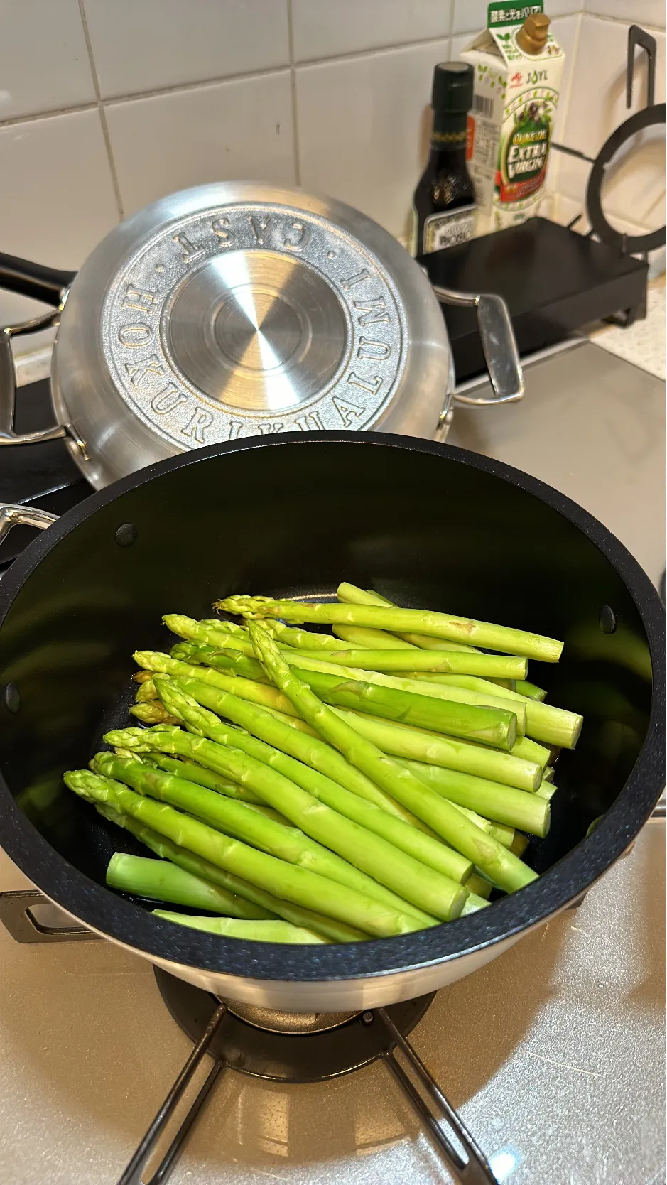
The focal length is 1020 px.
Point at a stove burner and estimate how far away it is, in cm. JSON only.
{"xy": [285, 1034], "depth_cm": 47.0}
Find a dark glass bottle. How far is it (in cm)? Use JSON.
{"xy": [445, 166], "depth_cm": 82.9}
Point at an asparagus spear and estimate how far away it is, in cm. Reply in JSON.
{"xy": [249, 858], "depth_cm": 43.2}
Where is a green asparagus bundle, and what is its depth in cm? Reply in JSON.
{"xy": [332, 768], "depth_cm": 46.7}
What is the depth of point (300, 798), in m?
0.45
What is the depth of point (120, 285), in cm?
60.8
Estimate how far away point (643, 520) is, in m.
0.69
